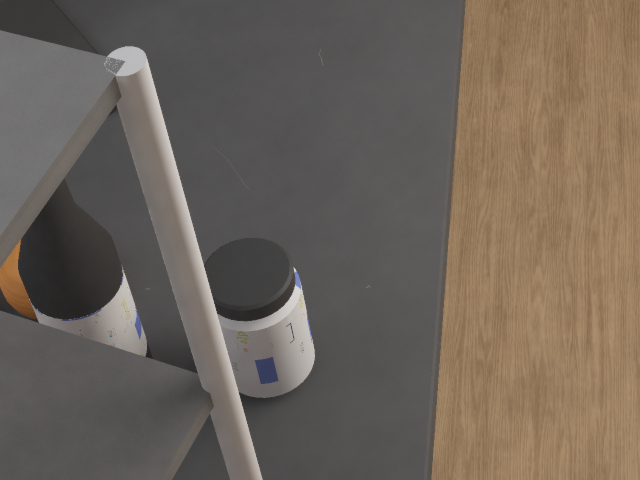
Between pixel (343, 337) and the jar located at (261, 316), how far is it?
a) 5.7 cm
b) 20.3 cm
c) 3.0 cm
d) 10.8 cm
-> d) 10.8 cm
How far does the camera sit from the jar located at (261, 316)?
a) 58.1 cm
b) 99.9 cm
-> b) 99.9 cm
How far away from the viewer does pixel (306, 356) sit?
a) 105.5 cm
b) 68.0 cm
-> a) 105.5 cm
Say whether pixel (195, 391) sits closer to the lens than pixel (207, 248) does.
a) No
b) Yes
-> b) Yes
